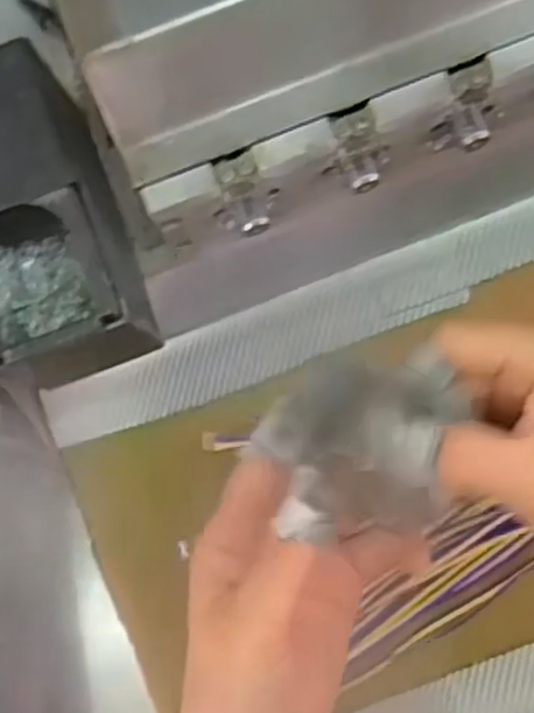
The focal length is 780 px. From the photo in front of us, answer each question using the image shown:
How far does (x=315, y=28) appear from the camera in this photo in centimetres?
36.1

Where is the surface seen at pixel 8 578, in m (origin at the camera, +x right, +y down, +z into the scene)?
(-0.146, 0.127, 0.440)

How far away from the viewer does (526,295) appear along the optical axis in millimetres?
455

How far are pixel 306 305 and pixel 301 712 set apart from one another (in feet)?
0.780

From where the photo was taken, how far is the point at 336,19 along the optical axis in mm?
361

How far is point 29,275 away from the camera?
0.332 meters

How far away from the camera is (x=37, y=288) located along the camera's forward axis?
1.088ft

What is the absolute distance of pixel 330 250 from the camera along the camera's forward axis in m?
0.398

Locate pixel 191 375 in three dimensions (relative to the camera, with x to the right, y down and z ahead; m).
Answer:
(-0.042, 0.012, 0.447)

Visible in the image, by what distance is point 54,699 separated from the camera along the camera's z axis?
1.567 ft

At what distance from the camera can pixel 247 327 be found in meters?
0.448

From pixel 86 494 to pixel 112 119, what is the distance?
0.227m

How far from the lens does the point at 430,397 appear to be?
26.5 cm

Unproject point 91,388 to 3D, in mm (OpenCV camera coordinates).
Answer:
(-97, 18, 435)
